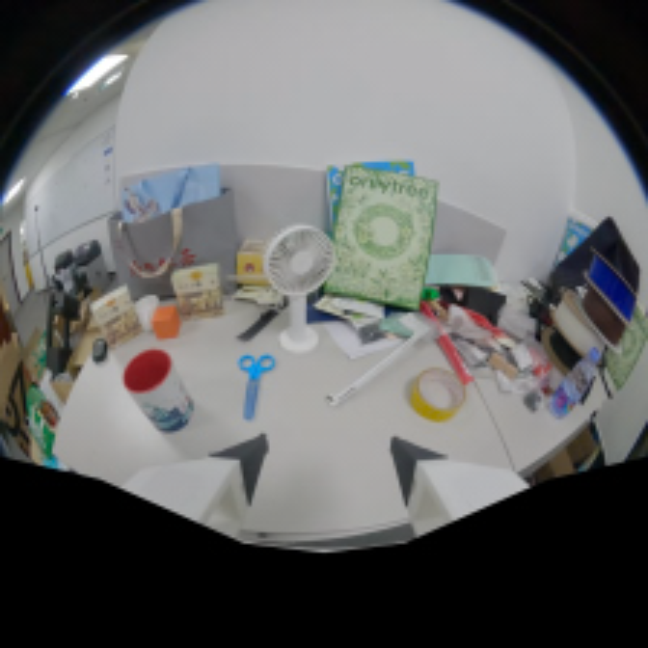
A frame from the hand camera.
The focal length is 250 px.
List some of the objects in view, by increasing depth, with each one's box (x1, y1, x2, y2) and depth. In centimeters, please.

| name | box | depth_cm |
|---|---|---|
| red and white mug | [124, 350, 194, 431] | 30.8 |
| white handheld fan | [263, 226, 336, 353] | 34.8 |
| white stick | [327, 327, 431, 408] | 35.9 |
| yellow tape roll | [411, 367, 466, 422] | 36.7 |
| beige small box | [90, 286, 142, 347] | 37.4 |
| blue scissors | [237, 356, 275, 419] | 39.4 |
| orange cube | [150, 304, 179, 338] | 41.9 |
| light blue bag | [122, 165, 220, 223] | 42.5 |
| gray paper bag | [107, 188, 243, 301] | 42.5 |
| red marker | [419, 301, 474, 385] | 45.2 |
| beige small box | [171, 263, 223, 321] | 45.8 |
| beige small box | [237, 240, 269, 286] | 52.6 |

